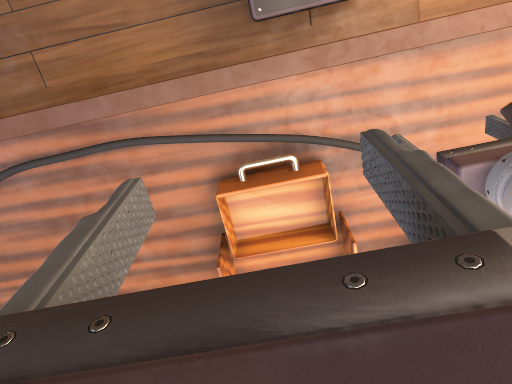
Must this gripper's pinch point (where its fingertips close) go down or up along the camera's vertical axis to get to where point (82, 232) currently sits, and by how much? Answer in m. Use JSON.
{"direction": "down", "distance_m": 0.023}

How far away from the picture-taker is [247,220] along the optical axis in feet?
2.508

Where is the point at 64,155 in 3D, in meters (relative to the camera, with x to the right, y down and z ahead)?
(-0.367, -0.070, 0.694)

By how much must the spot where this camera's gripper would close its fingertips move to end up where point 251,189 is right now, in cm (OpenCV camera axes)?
(-0.6, 0.4, 44.8)

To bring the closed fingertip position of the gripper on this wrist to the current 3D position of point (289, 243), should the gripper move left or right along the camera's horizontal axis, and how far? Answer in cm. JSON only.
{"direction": "right", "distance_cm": 6.9}

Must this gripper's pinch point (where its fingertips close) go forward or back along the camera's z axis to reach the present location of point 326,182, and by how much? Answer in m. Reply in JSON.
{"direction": "forward", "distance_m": 0.499}

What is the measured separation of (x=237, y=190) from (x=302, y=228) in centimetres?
20.4

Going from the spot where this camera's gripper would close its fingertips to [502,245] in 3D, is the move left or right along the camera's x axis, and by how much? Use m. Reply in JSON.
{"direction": "right", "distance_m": 0.048}

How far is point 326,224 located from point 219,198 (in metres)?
0.239

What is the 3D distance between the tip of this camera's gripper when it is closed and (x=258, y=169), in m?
0.538

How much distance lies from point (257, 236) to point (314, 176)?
22.1 centimetres

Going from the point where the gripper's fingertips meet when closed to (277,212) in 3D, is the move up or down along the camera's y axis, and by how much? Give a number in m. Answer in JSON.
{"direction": "down", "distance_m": 0.051}

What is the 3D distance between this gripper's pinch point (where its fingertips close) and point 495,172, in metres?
0.262

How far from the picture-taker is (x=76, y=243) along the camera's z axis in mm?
130

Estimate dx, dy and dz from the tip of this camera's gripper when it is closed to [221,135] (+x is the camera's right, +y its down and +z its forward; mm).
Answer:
(-63, -98, 495)

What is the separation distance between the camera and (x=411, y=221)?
12.4cm

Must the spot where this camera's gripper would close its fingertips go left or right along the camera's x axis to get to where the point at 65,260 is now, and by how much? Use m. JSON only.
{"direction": "left", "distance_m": 0.062}

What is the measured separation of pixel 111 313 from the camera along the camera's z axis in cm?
7.4

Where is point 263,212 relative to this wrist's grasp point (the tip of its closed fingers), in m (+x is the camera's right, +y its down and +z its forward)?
(0.017, 0.051, 0.571)

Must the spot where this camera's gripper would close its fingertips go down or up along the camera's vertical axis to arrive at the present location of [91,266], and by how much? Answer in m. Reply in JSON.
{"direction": "down", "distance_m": 0.034}
